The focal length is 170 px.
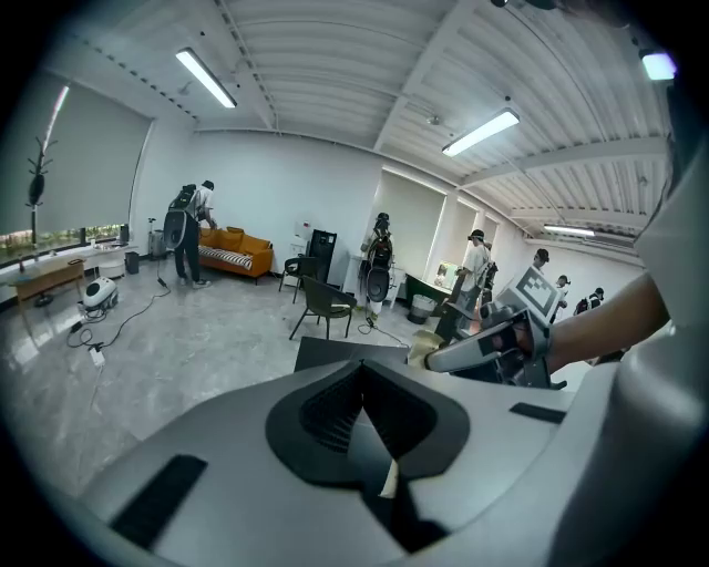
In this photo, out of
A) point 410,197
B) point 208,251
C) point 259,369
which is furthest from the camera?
point 410,197

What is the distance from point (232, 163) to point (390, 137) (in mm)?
2861

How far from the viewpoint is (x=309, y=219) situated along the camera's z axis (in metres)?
2.846

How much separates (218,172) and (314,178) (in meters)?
1.869

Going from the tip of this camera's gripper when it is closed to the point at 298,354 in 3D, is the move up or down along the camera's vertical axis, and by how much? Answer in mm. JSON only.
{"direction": "down", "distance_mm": 127}

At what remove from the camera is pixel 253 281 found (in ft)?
8.181

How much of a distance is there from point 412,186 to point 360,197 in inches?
44.63

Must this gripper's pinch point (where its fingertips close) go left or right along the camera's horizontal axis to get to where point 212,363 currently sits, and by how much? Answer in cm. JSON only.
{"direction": "left", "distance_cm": 105.6}

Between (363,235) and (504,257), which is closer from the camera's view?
(363,235)

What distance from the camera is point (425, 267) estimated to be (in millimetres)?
3572

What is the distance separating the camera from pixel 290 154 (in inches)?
97.26

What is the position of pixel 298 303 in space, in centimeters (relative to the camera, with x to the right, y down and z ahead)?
(-80.3, 35.6, 226.1)

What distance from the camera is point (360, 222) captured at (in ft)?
9.909

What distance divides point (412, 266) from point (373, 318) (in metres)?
1.719

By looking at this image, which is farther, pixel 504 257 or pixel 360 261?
pixel 504 257

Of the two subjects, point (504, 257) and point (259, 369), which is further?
point (504, 257)

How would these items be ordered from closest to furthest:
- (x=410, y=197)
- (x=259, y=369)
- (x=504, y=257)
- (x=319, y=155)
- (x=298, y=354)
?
(x=298, y=354) → (x=259, y=369) → (x=319, y=155) → (x=410, y=197) → (x=504, y=257)

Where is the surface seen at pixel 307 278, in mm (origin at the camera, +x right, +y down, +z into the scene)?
(-396, -1, 1338)

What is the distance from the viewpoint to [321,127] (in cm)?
228.5

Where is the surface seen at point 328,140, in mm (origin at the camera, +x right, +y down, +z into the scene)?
(-474, -2404, 2389)

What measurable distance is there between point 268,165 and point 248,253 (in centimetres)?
161.3

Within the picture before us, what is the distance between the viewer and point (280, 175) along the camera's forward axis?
8.352 ft

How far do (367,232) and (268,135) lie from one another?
2.637 metres

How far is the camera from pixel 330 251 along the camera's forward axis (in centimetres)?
269.3

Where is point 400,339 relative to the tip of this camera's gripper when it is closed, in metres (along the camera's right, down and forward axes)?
(0.561, 0.724, 1.917)

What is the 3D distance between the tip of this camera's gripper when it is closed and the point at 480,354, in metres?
0.131

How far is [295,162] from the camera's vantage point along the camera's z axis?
2.526 metres
